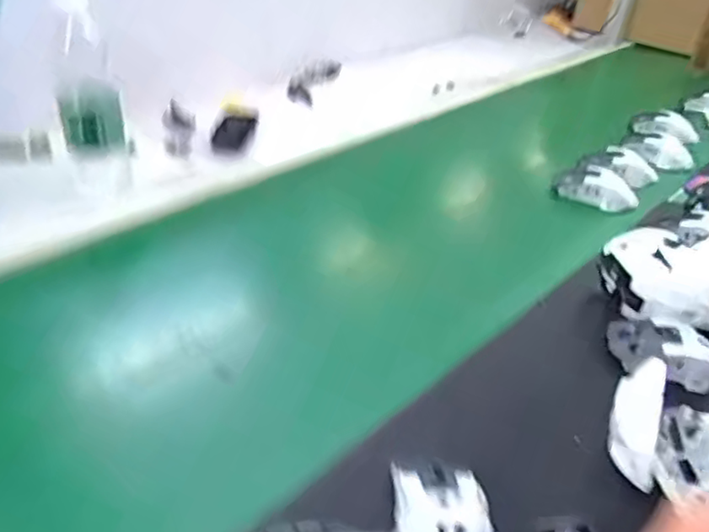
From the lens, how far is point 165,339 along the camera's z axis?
2.628ft

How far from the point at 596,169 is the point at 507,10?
92.3 centimetres

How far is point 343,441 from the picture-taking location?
0.817 metres

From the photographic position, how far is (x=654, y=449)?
496 millimetres

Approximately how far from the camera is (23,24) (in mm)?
1030

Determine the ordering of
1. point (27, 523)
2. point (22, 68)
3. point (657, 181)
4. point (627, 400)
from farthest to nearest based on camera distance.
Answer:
point (22, 68)
point (657, 181)
point (27, 523)
point (627, 400)

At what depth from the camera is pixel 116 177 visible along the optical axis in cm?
79.9

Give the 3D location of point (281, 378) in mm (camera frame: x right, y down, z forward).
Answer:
(-87, 138, 810)

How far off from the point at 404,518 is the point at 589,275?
0.397 metres

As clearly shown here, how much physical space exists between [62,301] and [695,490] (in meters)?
0.677

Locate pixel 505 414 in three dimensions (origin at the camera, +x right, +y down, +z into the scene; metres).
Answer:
(0.140, 0.136, 0.591)

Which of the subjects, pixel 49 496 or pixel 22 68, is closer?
pixel 49 496

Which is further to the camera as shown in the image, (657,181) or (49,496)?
(657,181)

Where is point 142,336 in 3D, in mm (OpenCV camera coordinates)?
(-250, 84, 795)

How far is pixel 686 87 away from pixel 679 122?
0.641 metres

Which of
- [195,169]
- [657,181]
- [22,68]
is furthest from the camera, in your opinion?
[22,68]

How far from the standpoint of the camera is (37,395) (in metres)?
0.772

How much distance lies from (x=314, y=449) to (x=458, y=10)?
128.9cm

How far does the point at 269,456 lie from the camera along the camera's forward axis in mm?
809

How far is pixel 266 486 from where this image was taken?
80.3 cm

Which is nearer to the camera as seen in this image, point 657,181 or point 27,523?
point 27,523

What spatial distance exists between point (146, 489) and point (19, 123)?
680 mm

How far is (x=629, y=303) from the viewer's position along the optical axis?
2.132 ft
